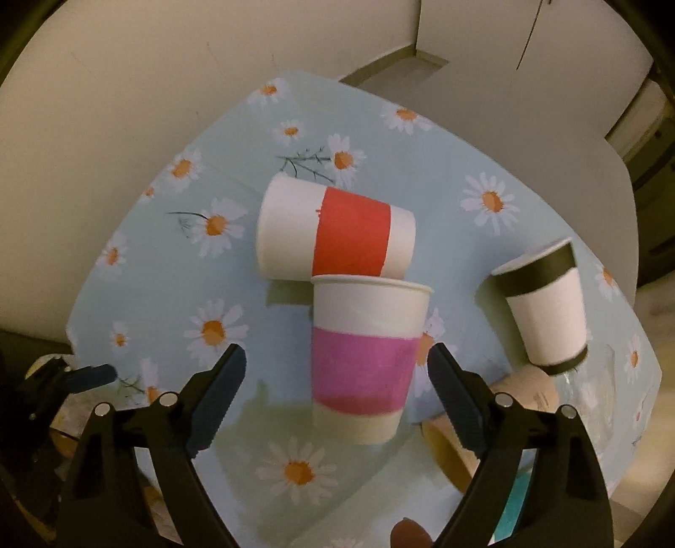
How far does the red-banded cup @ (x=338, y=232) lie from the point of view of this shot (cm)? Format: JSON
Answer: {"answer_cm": 14}
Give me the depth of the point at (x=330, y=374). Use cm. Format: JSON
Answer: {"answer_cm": 13}
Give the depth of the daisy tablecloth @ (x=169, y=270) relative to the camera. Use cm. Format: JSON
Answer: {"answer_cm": 21}
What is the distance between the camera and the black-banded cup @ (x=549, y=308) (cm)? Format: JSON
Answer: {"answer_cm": 12}
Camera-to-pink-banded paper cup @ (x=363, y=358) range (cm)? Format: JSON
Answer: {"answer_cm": 12}
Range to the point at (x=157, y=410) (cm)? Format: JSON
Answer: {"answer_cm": 6}
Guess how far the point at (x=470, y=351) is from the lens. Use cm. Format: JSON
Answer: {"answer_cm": 17}
